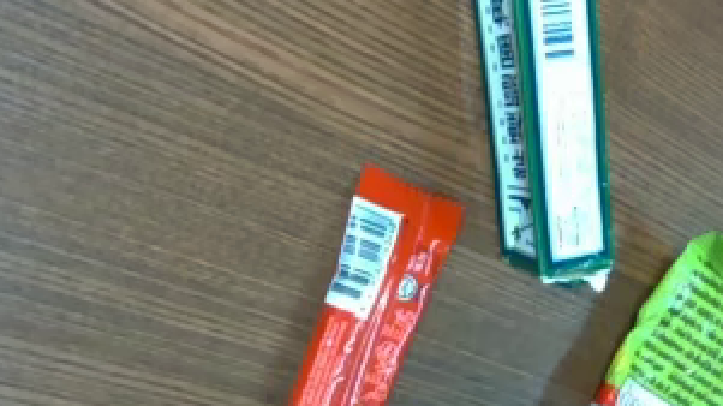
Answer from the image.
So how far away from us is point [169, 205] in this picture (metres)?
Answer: 0.222
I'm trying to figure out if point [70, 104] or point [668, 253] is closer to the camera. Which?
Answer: point [70, 104]
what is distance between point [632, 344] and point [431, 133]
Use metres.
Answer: 0.101
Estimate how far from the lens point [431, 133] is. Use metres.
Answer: 0.242
